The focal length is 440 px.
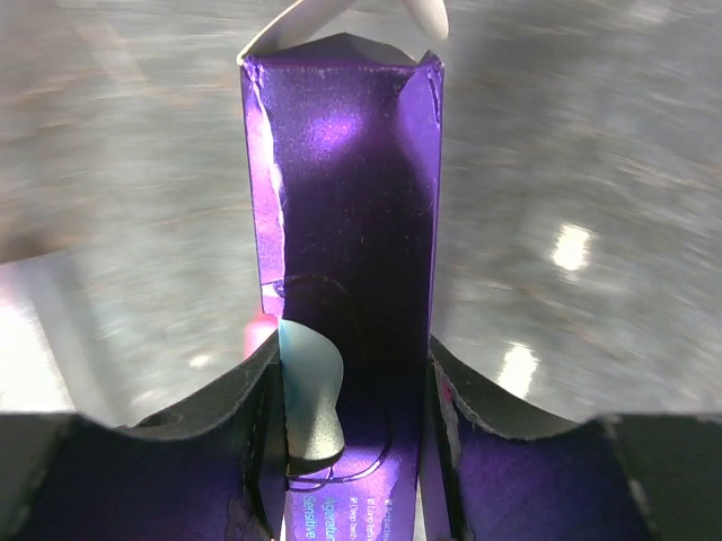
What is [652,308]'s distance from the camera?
0.189 metres

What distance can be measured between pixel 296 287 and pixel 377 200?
28mm

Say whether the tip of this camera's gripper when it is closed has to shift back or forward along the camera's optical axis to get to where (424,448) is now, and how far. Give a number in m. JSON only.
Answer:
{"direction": "back", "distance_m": 0.039}

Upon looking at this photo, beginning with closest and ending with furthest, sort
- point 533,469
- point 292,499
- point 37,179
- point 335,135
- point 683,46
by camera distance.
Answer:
point 533,469
point 335,135
point 292,499
point 683,46
point 37,179

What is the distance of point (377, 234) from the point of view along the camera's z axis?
0.097 metres

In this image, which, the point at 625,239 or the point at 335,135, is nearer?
the point at 335,135

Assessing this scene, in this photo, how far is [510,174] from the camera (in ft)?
0.640

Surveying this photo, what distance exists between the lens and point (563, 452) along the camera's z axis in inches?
1.71

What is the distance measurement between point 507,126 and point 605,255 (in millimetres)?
70

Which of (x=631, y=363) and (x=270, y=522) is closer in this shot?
(x=270, y=522)

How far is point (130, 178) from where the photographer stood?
27.0 centimetres

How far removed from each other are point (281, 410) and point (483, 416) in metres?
0.052

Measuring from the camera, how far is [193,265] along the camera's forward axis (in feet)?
0.887

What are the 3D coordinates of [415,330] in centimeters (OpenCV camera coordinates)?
(1.4, 1.4, 10.6)

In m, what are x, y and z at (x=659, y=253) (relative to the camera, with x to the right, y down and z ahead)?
(0.126, -0.008, 0.183)

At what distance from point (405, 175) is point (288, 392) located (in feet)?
0.197

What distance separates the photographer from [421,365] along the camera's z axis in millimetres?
107

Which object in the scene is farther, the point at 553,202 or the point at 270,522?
the point at 553,202

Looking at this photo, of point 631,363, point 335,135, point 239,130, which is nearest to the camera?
point 335,135

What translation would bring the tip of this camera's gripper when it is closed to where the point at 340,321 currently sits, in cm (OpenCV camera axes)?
(-0.3, -0.9, -4.4)

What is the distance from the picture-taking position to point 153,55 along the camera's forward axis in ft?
0.794

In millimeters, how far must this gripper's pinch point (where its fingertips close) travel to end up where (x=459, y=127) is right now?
109

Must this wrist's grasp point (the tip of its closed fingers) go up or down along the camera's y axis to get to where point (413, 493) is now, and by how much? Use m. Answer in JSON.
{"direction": "down", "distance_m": 0.041}

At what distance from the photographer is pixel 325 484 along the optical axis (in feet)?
0.397

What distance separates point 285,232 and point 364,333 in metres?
0.030

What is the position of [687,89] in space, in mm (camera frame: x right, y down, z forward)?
(125, -69, 166)

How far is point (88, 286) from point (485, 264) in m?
0.270
